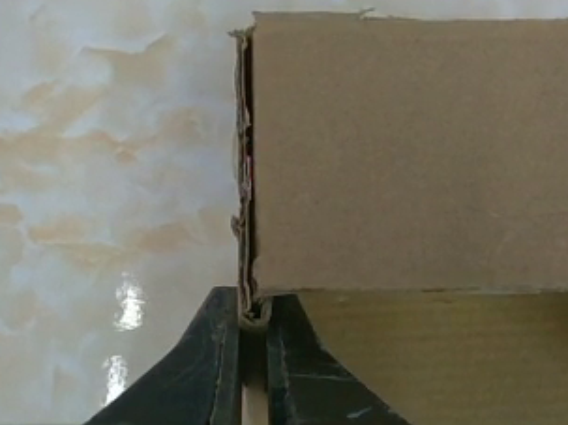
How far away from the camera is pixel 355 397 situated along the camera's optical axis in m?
0.089

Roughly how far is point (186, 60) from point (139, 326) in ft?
0.275

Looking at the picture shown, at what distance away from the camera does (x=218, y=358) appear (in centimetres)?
10.3

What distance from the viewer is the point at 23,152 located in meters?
0.220

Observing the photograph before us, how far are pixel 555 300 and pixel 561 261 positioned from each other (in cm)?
11.4

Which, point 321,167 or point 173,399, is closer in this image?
point 173,399

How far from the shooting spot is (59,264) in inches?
8.61

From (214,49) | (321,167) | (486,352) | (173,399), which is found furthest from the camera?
(214,49)

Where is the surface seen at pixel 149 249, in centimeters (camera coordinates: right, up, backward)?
(-4.1, -1.1, -22.3)

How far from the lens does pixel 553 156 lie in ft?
0.414

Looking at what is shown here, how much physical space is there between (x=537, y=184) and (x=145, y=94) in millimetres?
138

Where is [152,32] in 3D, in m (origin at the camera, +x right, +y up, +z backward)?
(-0.041, 0.057, -0.229)

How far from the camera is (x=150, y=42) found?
228 millimetres

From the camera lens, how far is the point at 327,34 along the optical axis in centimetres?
14.2

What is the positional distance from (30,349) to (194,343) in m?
0.124

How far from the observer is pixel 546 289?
114 mm

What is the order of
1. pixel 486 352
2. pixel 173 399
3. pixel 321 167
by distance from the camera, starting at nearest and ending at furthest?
pixel 173 399
pixel 321 167
pixel 486 352

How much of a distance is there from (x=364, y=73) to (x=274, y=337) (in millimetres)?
53

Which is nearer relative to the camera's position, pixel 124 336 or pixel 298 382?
pixel 298 382

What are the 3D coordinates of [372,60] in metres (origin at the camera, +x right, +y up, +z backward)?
(0.016, 0.028, -0.138)

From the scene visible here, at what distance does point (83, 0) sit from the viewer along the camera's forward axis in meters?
0.227

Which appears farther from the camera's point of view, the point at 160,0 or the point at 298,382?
the point at 160,0

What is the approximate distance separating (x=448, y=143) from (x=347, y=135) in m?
0.017
